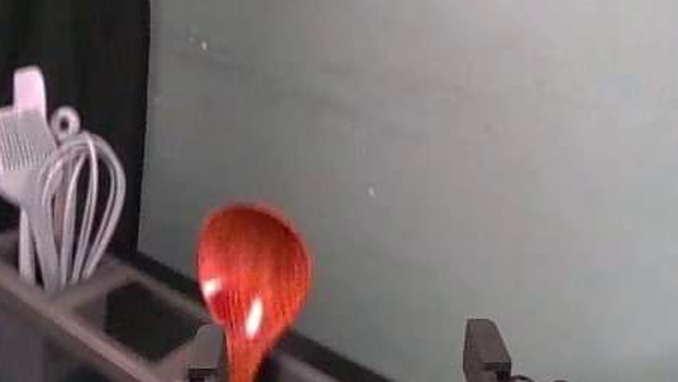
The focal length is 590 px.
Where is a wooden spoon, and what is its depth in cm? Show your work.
Position in the image: (251, 256)
Opposite edges: (209, 310), (299, 310)
Size in pixels = 299 − 209 = 90 px
Actual size ≈ 4.6 cm
Depth = focal length × actual size ÷ size in pixels = 590 × 4.6 ÷ 90 = 30.2 cm
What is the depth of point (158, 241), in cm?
109.8
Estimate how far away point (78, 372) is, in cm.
34.6
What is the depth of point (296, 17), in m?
0.87
